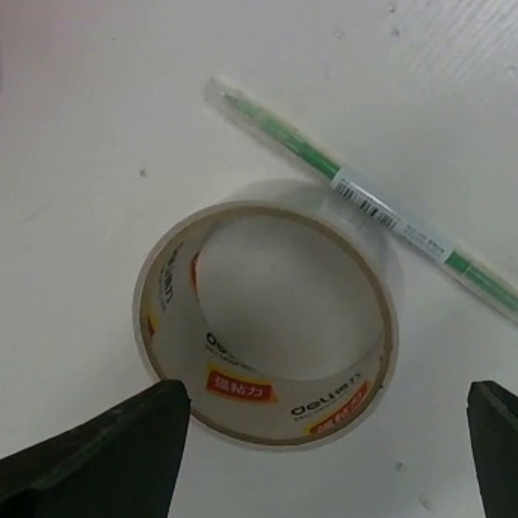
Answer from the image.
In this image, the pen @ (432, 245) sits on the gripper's right.
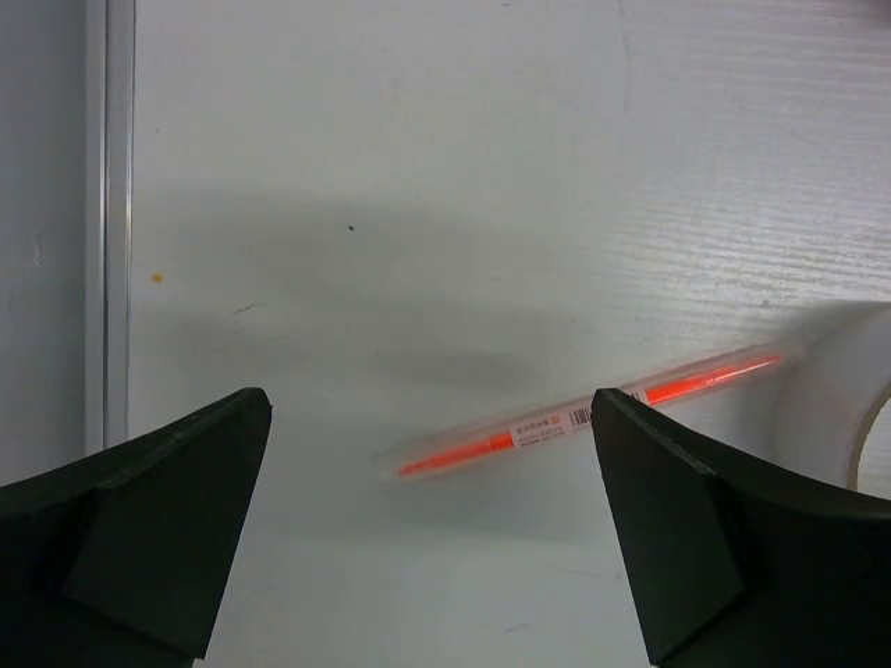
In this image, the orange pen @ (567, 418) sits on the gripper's right.
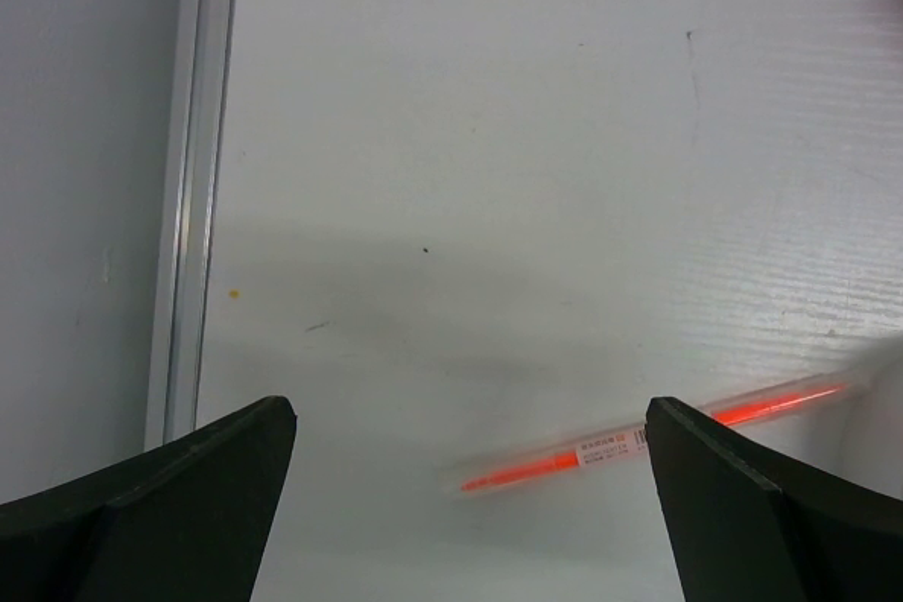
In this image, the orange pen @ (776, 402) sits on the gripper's right.
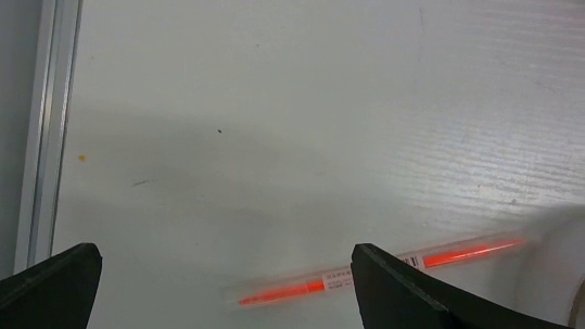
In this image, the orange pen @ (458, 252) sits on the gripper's right.
